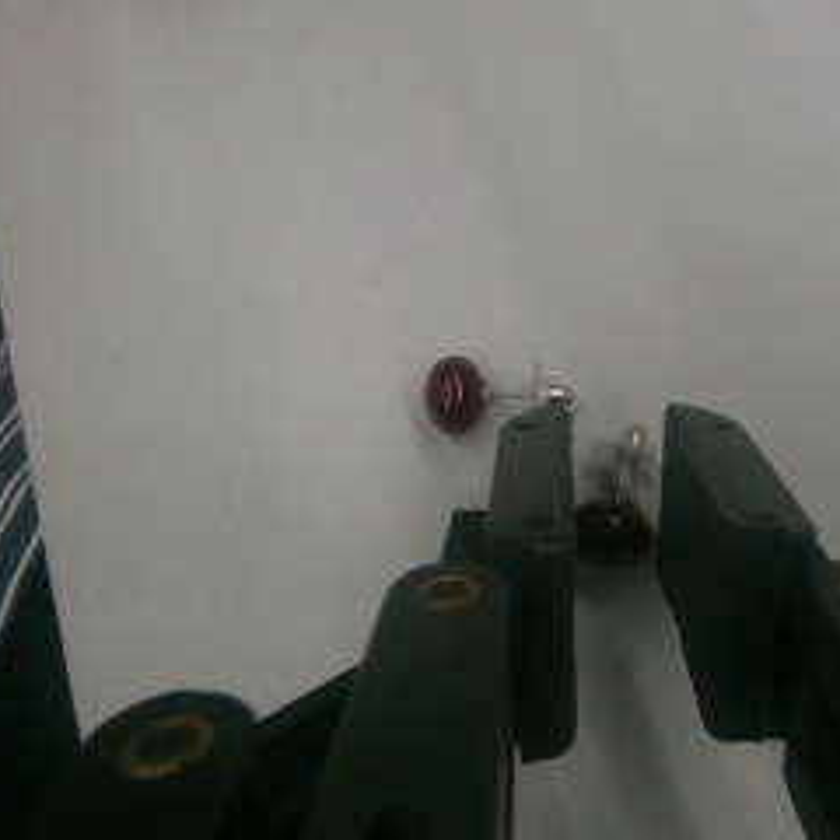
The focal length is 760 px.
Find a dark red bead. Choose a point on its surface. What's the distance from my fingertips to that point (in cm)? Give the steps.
Where the fingertips would meet: at (594, 464), depth ≈ 11.2 cm
Dark red bead: at (456, 393), depth ≈ 10.9 cm
Forward = object depth - fingertip depth = 10.9 - 11.2 = -0.3 cm
Right of the fingertips ≈ -2.0 cm
Down from the fingertips ≈ -1.0 cm
Distance = √(forward² + right² + down²) = √((-0.3)² + (-2.0)² + (-1.0)²) = 2.3 cm
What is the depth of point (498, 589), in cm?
6.6
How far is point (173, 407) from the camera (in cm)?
11.8
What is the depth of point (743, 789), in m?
0.103
